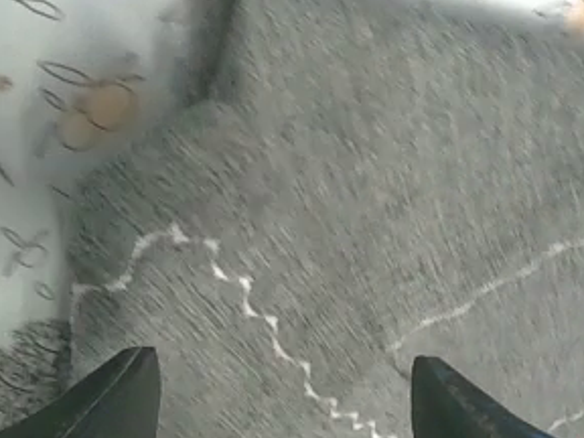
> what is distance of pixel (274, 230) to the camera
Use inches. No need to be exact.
Around 7 in.
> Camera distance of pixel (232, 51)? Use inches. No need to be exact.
The depth is 6 in.
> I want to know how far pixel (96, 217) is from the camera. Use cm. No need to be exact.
16 cm, roughly.
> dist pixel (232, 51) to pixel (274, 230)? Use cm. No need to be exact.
Just about 5 cm.
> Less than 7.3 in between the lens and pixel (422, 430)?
yes
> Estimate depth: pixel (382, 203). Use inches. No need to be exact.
Looks like 8 in.
